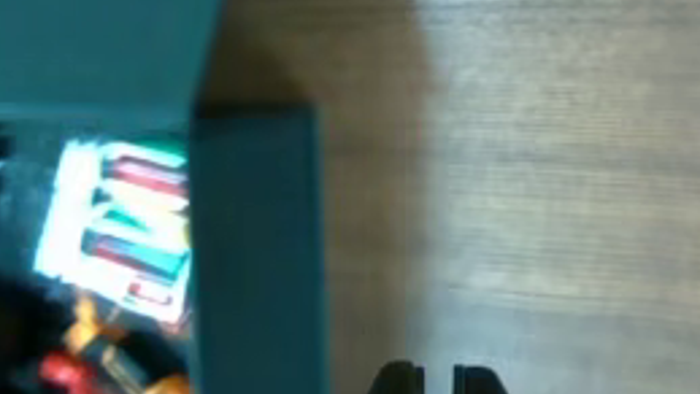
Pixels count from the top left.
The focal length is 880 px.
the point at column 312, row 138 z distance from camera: 13.3 in
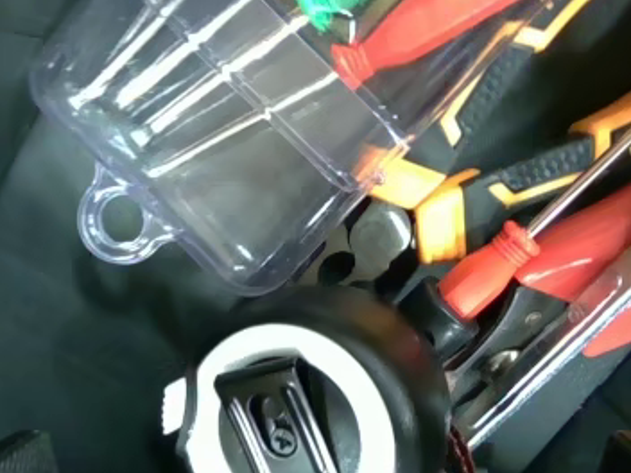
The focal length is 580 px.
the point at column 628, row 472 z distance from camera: 3.3 in
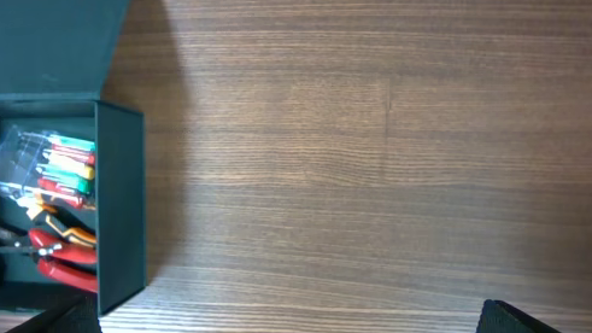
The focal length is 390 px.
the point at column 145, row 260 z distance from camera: 15.4 in
